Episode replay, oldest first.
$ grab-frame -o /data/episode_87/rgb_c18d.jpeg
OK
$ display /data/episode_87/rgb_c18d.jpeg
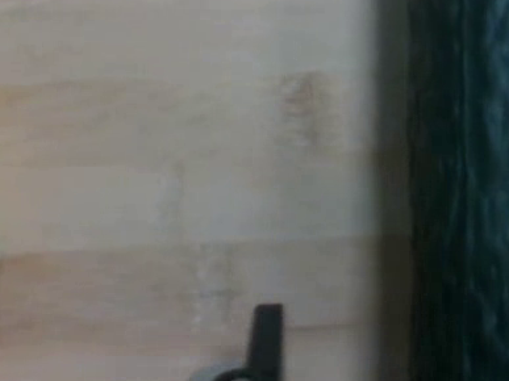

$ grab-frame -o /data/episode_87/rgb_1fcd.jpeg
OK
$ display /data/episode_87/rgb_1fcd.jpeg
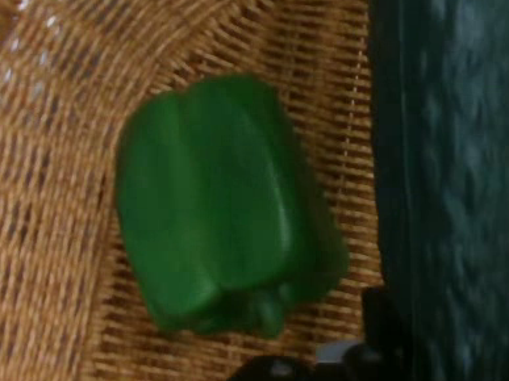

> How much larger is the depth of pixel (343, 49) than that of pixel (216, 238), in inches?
1.6
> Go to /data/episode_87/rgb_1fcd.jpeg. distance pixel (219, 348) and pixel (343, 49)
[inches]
4.8
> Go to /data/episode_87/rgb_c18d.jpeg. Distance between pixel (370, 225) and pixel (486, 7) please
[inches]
2.7
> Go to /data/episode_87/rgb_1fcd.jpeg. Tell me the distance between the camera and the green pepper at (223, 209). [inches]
10.2
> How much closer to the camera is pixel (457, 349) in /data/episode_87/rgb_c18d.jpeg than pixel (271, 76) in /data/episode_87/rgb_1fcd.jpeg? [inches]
4.9
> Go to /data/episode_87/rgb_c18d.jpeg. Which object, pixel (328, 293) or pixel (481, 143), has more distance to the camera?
pixel (328, 293)
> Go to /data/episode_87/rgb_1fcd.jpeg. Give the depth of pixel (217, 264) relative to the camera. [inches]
10.1
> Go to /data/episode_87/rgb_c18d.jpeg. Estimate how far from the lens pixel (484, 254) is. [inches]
7.0
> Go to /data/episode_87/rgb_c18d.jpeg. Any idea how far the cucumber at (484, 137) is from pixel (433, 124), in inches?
0.6
